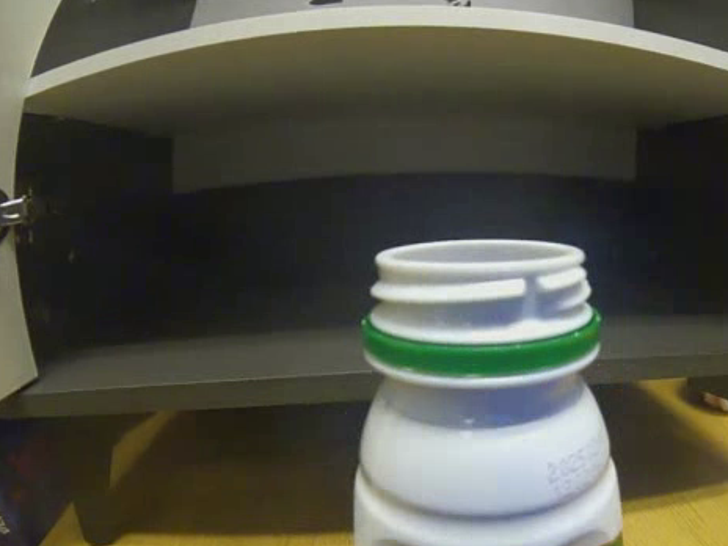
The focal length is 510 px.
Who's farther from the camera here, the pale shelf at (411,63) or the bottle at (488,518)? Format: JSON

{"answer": "pale shelf"}

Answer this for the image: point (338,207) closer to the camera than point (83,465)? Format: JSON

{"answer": false}

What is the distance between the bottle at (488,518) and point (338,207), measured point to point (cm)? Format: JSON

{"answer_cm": 42.7}

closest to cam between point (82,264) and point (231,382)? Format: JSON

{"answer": "point (231,382)"}

